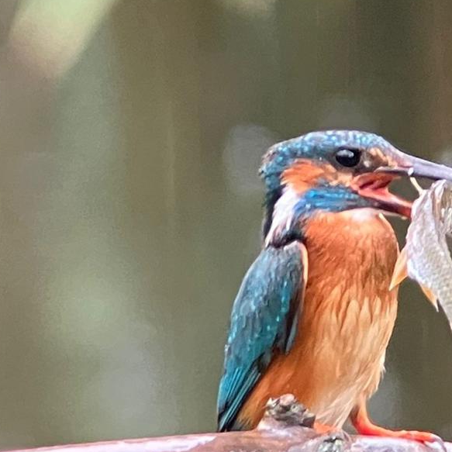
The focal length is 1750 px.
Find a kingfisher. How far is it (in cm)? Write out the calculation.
Location: (323, 281)
Edges: (252, 428), (364, 132)
Size in pixels = √((364 - 252)² + (428 - 132)²) = 316 px
True size ≈ 9.8 cm
Depth = focal length × true size / size in pixels = 1750 × 9.8 / 316 = 54.3 cm
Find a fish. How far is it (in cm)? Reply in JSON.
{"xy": [440, 269], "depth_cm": 50.3}
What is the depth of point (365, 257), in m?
0.539
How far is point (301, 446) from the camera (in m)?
0.454
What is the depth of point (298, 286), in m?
0.537
